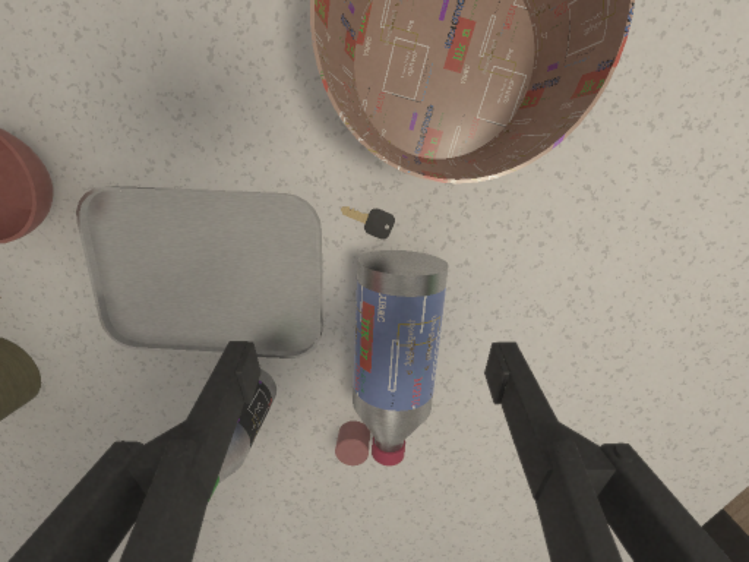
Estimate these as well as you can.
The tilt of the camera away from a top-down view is 19°.
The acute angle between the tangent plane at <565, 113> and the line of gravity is 5°.
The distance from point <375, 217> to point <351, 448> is 0.21 m.
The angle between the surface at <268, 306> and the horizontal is 0°.
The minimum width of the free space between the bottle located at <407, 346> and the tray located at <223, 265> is 0.04 m.
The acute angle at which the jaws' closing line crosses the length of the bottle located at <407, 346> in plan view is 87°.
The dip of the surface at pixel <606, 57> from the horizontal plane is 87°.
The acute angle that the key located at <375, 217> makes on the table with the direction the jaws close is 22°.
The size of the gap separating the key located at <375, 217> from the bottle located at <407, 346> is 0.01 m.
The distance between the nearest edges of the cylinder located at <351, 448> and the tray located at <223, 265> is 0.09 m.
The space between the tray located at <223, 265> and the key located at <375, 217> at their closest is 0.02 m.
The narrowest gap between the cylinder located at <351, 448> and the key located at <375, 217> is 0.18 m.
